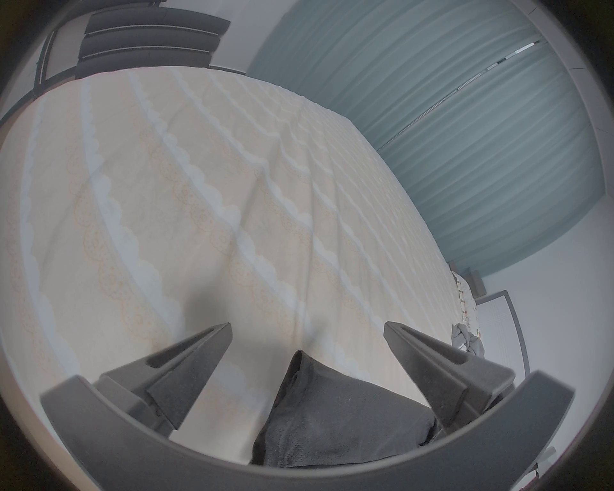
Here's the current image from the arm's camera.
The estimated depth of the spot at pixel column 443, row 152 from the camera is 0.956 m.
The camera depth at the spot at pixel column 286, row 324 is 0.127 m.
Measured in 3D, the distance from the spot at pixel column 286, row 324 to the spot at pixel column 420, row 275 is 0.457 m.
Straight-line distance, the spot at pixel column 283, row 196 to the spot at pixel column 376, row 231: 0.217 m.
Measured from the camera, the spot at pixel column 267, row 319 is 0.120 m away.
